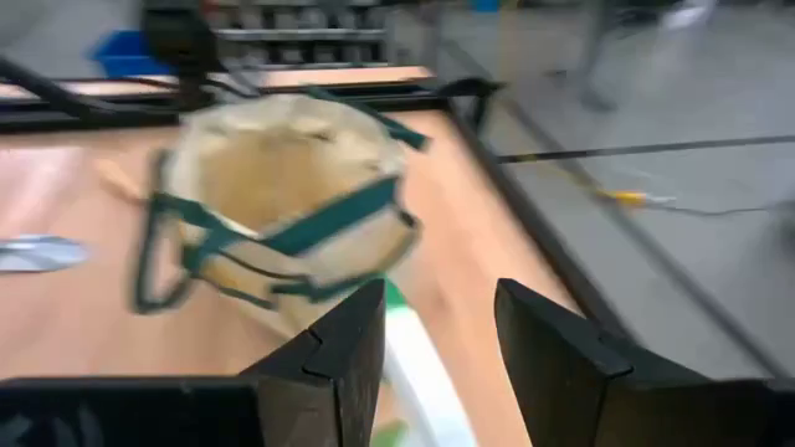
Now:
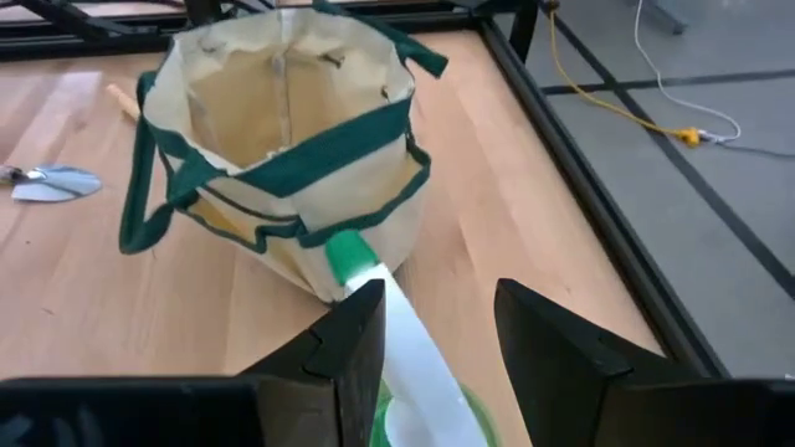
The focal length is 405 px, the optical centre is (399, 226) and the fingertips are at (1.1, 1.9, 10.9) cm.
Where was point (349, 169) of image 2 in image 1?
[351, 232]
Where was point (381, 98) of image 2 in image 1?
[372, 171]
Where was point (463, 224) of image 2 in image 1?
[442, 279]
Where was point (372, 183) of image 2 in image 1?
[368, 244]
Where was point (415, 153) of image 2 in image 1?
[403, 217]
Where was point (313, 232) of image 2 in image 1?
[318, 289]
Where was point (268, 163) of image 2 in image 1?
[288, 227]
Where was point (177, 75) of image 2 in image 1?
[192, 151]
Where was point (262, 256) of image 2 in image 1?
[268, 313]
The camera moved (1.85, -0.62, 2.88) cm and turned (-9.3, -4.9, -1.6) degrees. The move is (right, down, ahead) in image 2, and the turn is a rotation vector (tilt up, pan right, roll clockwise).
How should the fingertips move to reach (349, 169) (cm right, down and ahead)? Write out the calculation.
Match in image 1: (351, 232)
Lens distortion: small
Without the rotation = (351, 232) rotated by (9.3, 4.9, 1.6) degrees = (386, 165)
Parallax in x = 386 - 349 = 37 px
Pixels from centre = 386 - 399 = -13 px
Depth = (focal length * move right - pixels from centre * move ahead) / parallax = (405 * 1.85 - (-13) * 2.88) / 37 = (749.25 - (-37.44)) / 37 = 786.69 / 37 = 21.3 cm
Right of the camera = (x - centre x) * depth / focal length = (349 - 399) * 21.3 / 405 = -2.6 cm
Down from the camera = (y - centre y) * depth / focal length = (169 - 226) * 21.3 / 405 = -3.0 cm
Offset = (right, down, depth) - fingertips = (-2.6, -3.0, 21.3) - (1.1, 1.9, 10.9) = (-3.7, -4.9, 10.4) cm
If I closed now, would that point be between the fingertips? no
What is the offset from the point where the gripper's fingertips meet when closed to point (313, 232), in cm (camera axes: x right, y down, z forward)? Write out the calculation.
Match in image 1: (318, 289)
Lens distortion: small
Without the rotation = (318, 289) rotated by (9.3, 4.9, 1.6) degrees = (354, 221)
Parallax in x = 354 - 313 = 41 px
Pixels from centre = 354 - 399 = -45 px
Depth = (focal length * move right - pixels from centre * move ahead) / parallax = (405 * 1.85 - (-45) * 2.88) / 41 = (749.25 - (-129.6)) / 41 = 878.85 / 41 = 21.4 cm
Right of the camera = (x - centre x) * depth / focal length = (313 - 399) * 21.4 / 405 = -4.5 cm
Down from the camera = (y - centre y) * depth / focal length = (232 - 226) * 21.4 / 405 = 0.3 cm
Offset = (right, down, depth) - fingertips = (-4.5, 0.3, 21.4) - (1.1, 1.9, 10.9) = (-5.6, -1.6, 10.5) cm
If I closed now, would that point be between the fingertips? no
